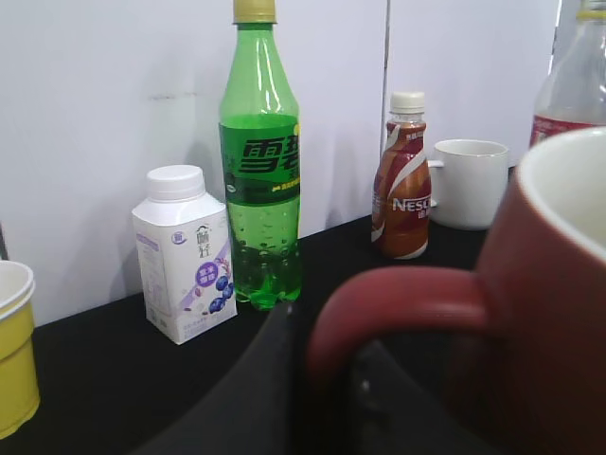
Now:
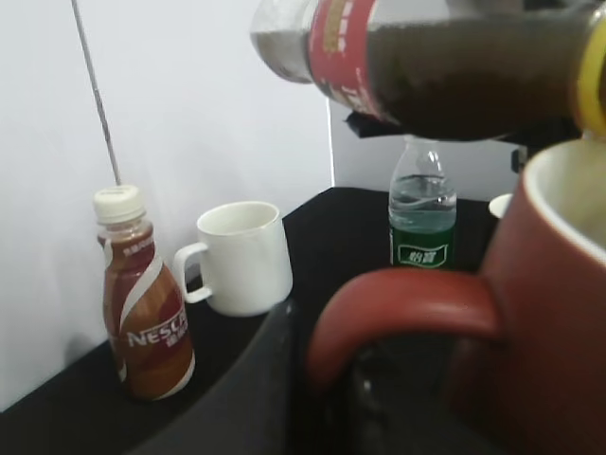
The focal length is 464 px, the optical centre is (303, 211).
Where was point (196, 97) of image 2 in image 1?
[446, 48]
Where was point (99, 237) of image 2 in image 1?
[389, 123]
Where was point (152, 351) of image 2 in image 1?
[407, 217]
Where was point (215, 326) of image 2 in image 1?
[436, 229]
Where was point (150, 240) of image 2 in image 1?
[422, 134]
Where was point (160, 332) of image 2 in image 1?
[416, 204]
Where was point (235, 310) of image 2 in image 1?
[454, 221]
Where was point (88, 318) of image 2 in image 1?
[343, 200]
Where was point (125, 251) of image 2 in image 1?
[407, 136]
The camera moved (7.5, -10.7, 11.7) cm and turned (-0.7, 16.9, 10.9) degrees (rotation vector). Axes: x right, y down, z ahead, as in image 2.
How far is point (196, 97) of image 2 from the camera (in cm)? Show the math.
Match in image 1: (446, 48)
Lens distortion: small
Without the rotation = (446, 48) rotated by (0.7, -16.9, -10.9) degrees = (274, 37)
Disparity in x = 274 − 196 = 78 px
Pixels from centre = 274 − 303 = -29 px
Depth = (focal length × move right − pixels from centre × move ahead) ÷ disparity = (464 × 7.5 − (-29) × 11.7) ÷ 78 = (3480 − (-339.3)) ÷ 78 = 3819.3 ÷ 78 = 49.0 cm
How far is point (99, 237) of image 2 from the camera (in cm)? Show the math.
Match in image 1: (389, 123)
Lens distortion: small
Without the rotation = (389, 123) rotated by (0.7, -16.9, -10.9) degrees = (233, 116)
Disparity in x = 233 − 99 = 134 px
Pixels from centre = 233 − 303 = -70 px
Depth = (focal length × move right − pixels from centre × move ahead) ÷ disparity = (464 × 7.5 − (-70) × 11.7) ÷ 134 = (3480 − (-819)) ÷ 134 = 4299 ÷ 134 = 32.1 cm
